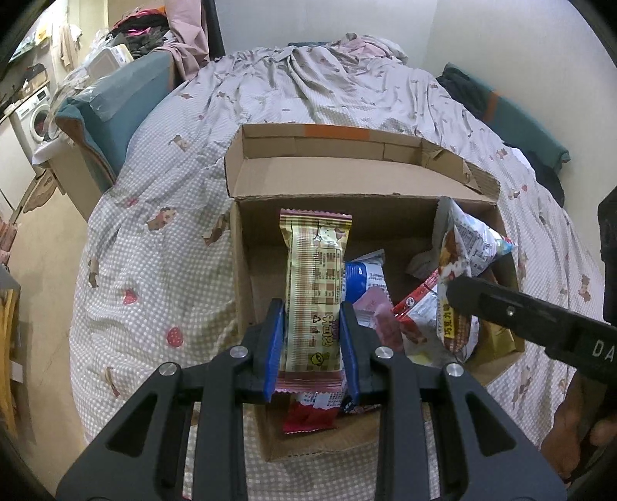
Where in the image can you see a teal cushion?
(115, 104)

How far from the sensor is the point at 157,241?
0.917 ft

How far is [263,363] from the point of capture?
0.073m

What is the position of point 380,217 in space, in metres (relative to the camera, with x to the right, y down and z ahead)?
(0.065, -0.027, 0.213)

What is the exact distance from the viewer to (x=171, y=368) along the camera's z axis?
63 millimetres

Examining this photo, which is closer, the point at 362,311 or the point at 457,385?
the point at 457,385

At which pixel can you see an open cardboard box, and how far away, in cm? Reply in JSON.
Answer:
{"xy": [386, 185], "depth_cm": 19.8}

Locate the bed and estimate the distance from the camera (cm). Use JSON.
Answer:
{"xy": [162, 270], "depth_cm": 25.6}

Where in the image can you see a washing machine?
(34, 116)

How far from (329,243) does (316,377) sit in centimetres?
6.9

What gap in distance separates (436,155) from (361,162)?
0.431ft

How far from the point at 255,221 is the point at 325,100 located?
0.558m

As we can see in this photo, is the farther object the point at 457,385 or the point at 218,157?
the point at 218,157

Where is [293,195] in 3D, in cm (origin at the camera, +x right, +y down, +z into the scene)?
(-1.2, -3.6, 16.2)

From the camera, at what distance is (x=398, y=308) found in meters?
0.145

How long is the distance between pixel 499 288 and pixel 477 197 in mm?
168

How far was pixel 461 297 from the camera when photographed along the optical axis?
0.105m

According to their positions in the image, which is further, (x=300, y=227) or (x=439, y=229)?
(x=439, y=229)

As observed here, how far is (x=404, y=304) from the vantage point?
0.483ft

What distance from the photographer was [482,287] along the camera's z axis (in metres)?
0.097

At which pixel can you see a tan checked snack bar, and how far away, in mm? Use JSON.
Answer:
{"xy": [316, 284], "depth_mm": 115}

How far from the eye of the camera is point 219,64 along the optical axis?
2.299 ft
